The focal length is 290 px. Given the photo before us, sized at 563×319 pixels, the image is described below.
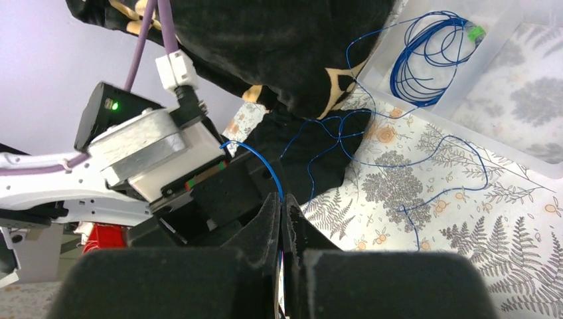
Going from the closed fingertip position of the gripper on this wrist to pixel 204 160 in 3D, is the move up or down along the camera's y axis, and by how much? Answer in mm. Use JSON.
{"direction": "up", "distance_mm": 20}

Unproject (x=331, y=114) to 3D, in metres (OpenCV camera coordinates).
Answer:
(0.090, -0.091, 0.546)

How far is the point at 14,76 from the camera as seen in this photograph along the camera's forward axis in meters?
0.598

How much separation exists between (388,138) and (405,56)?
14.4 centimetres

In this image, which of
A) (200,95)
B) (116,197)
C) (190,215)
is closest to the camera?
(190,215)

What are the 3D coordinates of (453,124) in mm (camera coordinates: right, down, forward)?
(242, -55, 408)

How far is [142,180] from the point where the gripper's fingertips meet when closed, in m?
0.090

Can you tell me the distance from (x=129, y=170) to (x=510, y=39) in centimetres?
48.6

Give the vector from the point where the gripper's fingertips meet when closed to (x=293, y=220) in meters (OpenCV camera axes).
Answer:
(0.004, 0.002, -0.048)

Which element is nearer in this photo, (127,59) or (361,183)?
(361,183)

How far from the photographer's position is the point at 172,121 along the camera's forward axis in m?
0.156

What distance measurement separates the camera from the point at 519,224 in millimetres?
326

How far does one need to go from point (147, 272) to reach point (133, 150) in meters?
0.132

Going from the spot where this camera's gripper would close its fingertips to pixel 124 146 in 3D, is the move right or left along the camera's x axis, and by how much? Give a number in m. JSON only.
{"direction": "left", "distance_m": 0.081}

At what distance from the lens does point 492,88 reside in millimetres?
383

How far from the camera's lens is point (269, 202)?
12.3 cm

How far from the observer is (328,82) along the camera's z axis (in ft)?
1.627

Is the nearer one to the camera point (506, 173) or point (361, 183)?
point (506, 173)

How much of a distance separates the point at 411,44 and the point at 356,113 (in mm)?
144

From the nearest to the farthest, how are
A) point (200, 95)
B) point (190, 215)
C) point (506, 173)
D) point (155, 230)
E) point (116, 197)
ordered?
point (155, 230), point (190, 215), point (116, 197), point (506, 173), point (200, 95)

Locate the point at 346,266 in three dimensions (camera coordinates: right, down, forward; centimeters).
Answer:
(0.7, 1.2, 3.2)

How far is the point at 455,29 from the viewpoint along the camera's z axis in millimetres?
433

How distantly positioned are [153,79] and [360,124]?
0.533 m

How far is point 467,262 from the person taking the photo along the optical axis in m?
0.033

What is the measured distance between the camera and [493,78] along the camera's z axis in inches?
15.21

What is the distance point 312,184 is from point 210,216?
322 millimetres

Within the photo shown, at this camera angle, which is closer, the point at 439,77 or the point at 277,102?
the point at 439,77
